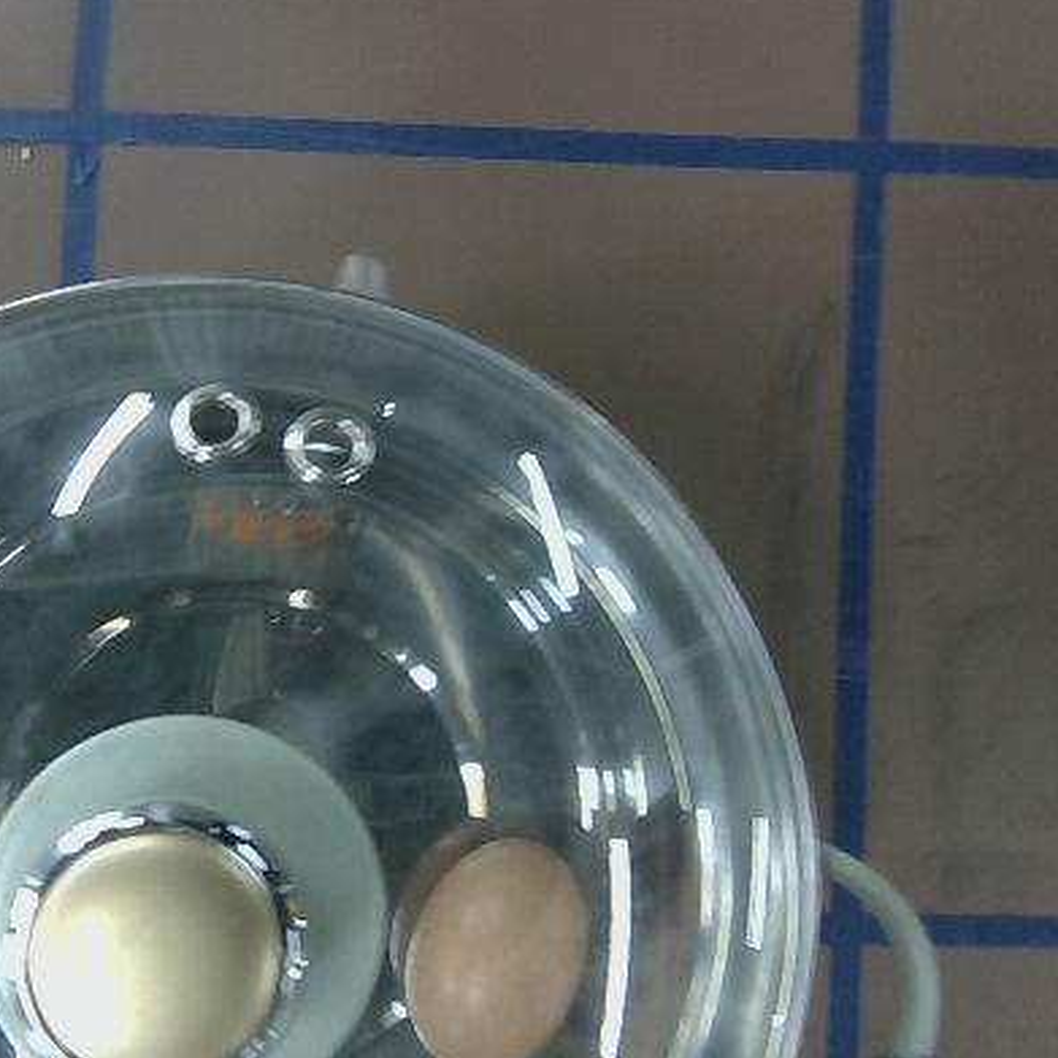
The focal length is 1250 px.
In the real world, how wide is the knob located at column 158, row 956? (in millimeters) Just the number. 37
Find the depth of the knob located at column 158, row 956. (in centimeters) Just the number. 18.2
